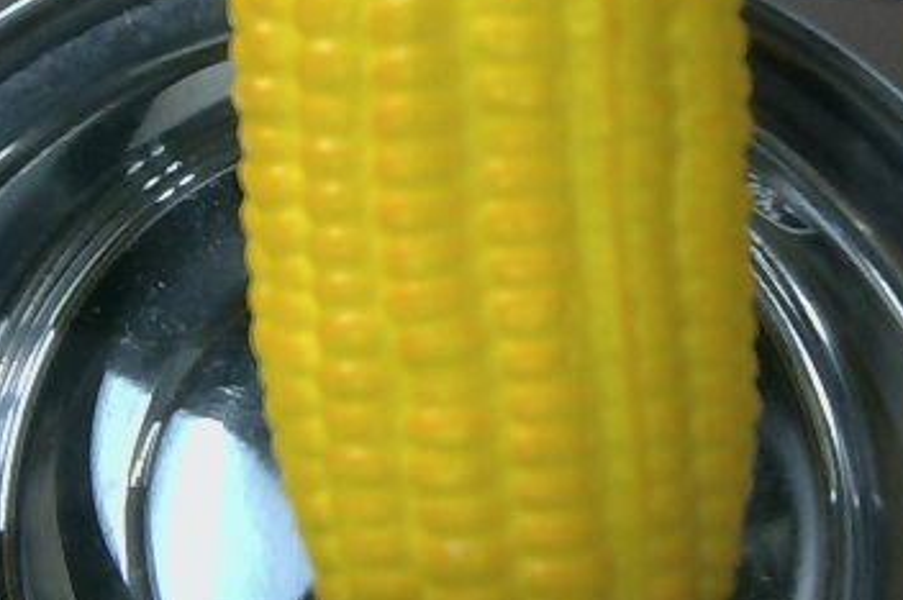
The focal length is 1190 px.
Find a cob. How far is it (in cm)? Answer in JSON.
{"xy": [491, 93], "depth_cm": 11.8}
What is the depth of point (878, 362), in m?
0.22
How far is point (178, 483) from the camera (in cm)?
28.3
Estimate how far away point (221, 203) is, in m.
0.27
